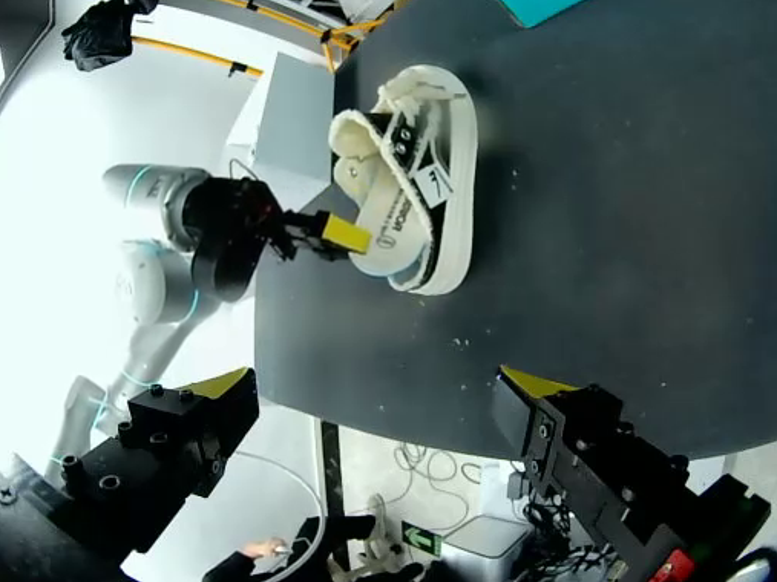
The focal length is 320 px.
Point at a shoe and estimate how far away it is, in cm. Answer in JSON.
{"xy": [408, 153], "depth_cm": 26.5}
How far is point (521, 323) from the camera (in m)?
0.24
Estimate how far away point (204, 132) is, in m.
1.57
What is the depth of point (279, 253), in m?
0.33
